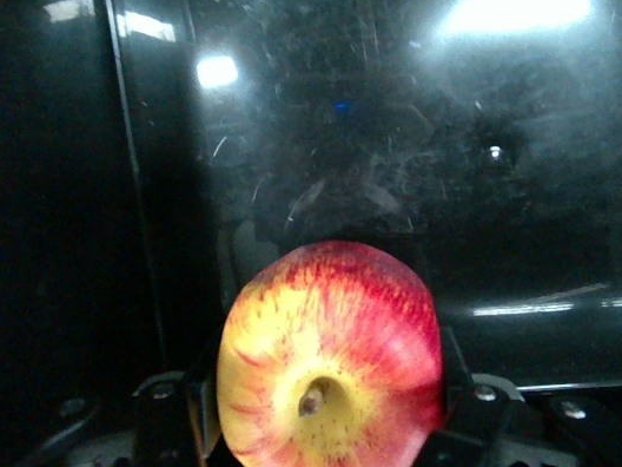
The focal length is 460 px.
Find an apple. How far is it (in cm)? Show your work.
Pixel: (330, 363)
Edge pixels: (219, 353), (441, 353)
Span in the image = 441 - 219 = 222 px
True span ≈ 5.9 cm
Depth = focal length * true span / span in the image = 460 * 5.9 / 222 = 12.2 cm
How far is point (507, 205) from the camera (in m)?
0.190
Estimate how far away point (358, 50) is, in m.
0.177
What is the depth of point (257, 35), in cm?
17.6
